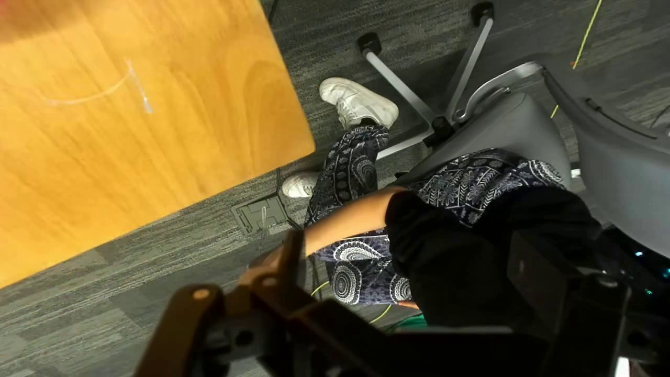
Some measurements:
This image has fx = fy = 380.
In the depth comparison of the spot at (171, 313) and the spot at (183, 109), the closer one is the spot at (171, 313).
From the viewpoint of this photo, the spot at (300, 358) is 96 mm away.
The camera's distance to the spot at (204, 237) comes out to 1576 mm.
From the lens, the spot at (79, 28) is about 209 mm away.
Looking through the camera, the spot at (180, 232) is about 1529 mm away.
The spot at (50, 328) appears at a camera distance of 1638 mm.
